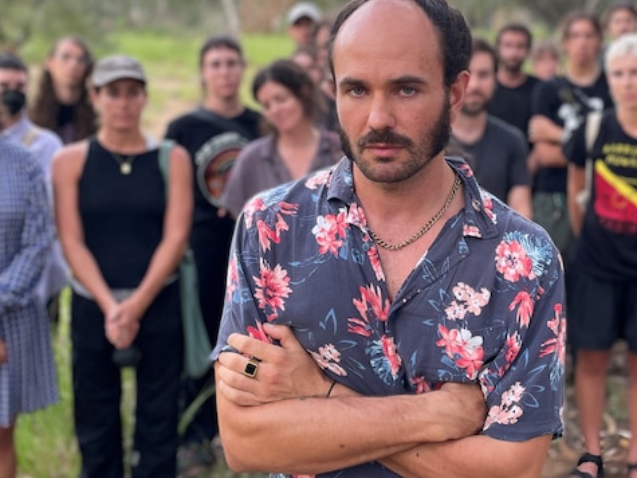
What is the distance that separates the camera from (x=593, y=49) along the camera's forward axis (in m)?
4.77

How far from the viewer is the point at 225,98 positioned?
4299mm

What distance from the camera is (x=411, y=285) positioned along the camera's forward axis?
5.17 ft

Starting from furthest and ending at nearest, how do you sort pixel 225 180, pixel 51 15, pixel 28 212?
pixel 51 15 → pixel 225 180 → pixel 28 212

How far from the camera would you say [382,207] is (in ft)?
5.39

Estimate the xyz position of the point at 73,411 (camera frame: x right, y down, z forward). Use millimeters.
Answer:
(-1065, 751, 3701)

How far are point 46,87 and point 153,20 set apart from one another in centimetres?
5113

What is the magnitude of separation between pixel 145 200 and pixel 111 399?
83cm

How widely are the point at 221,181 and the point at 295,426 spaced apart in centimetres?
271

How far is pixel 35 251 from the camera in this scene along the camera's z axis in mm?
3202

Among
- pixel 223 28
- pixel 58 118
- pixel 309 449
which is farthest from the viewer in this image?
pixel 223 28

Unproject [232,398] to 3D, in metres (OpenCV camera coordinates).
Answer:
(-0.16, 0.30, 1.60)

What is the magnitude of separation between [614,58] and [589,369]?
1.45 m

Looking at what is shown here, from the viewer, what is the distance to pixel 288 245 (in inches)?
64.7

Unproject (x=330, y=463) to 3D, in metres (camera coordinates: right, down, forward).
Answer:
(0.02, 0.43, 1.57)

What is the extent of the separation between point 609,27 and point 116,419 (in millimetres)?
4211

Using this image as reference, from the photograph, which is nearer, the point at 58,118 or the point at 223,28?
the point at 58,118

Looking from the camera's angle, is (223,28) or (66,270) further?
(223,28)

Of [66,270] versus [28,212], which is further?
[66,270]

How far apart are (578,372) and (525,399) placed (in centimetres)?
249

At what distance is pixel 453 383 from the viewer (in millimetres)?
1577

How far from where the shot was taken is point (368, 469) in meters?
1.64

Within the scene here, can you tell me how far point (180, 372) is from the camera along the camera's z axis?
3.60 m
